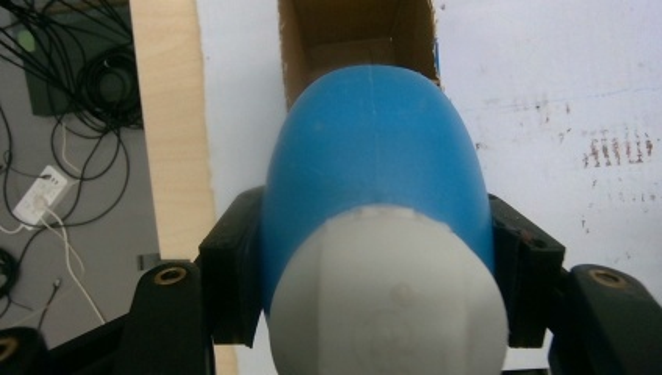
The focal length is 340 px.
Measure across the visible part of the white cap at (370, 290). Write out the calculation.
Actual size ~ 3.7 cm
Edge pixels: (275, 290), (498, 290)
Size in pixels = 498 - 275 = 223 px
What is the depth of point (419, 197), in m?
0.06
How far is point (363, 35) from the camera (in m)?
0.36
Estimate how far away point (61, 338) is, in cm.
118.2
